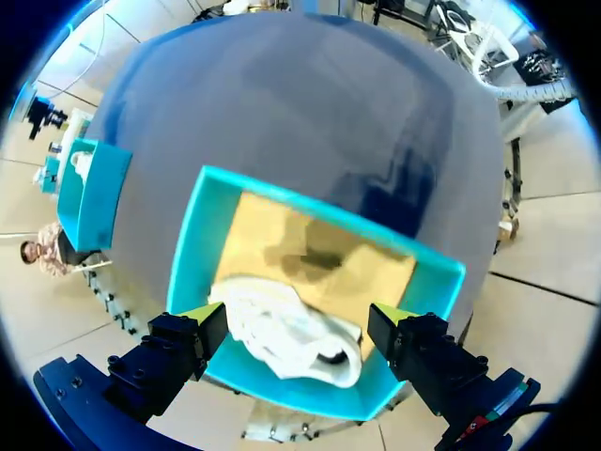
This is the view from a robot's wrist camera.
Question: What's the distance from my viewpoint to point (297,209)?
1) 0.17 m 2) 0.35 m
Answer: 2

Question: Tell me the distance from the camera to the grey-white shoe seen at (292,334).
1) 0.26 m 2) 0.38 m
Answer: 1

Question: Out of point (174,334) and point (391,213), which one is the farther away?
1) point (391,213) 2) point (174,334)
Answer: 1

Question: What depth does the camera see point (346,304) at?
1) 1.01 m 2) 0.59 m 3) 0.34 m
Answer: 3

Question: What's the distance to point (137,144) from the camera position?
1) 0.39 m 2) 0.20 m 3) 1.58 m 4) 0.79 m
Answer: 1

Question: In this picture, how far from the camera is point (383,216)?
1) 0.08 m 2) 0.16 m 3) 0.34 m 4) 0.71 m
Answer: 3

